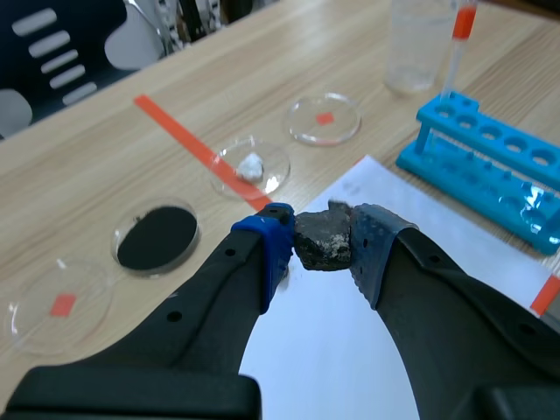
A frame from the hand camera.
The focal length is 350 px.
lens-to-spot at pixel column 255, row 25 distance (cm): 58.0
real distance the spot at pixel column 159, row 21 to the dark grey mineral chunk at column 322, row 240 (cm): 176.7
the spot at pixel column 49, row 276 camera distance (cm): 32.5
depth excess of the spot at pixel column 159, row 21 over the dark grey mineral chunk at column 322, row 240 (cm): 140.8
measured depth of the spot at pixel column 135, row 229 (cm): 34.4
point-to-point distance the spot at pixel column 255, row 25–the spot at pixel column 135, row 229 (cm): 42.4
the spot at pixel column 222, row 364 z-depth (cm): 9.1
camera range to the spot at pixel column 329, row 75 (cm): 47.8
